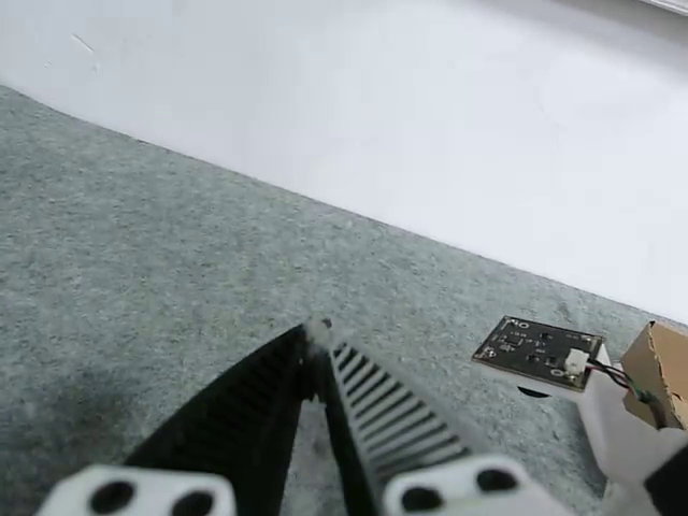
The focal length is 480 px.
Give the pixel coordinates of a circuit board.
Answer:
(541, 350)

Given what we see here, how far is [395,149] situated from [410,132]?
0.021 metres

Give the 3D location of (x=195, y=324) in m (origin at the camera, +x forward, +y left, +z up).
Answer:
(0.312, 0.095, -0.042)

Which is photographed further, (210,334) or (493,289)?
(493,289)

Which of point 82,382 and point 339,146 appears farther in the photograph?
point 339,146

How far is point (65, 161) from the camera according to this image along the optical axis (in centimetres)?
43.9

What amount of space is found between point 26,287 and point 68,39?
300 millimetres

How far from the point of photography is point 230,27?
17.36 inches

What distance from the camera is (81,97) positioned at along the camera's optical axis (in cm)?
50.3

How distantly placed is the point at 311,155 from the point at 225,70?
0.112 metres

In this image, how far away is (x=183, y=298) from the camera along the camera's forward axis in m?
0.329

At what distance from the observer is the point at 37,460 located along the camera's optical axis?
0.712ft

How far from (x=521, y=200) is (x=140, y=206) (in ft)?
1.134

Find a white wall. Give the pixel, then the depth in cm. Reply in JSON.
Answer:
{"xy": [430, 106], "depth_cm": 43.9}

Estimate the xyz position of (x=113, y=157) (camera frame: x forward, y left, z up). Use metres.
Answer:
(0.469, 0.222, 0.097)

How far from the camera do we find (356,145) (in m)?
0.468

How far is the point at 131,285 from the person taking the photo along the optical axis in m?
0.328

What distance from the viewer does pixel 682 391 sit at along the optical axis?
37.3 centimetres

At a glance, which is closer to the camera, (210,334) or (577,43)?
(210,334)
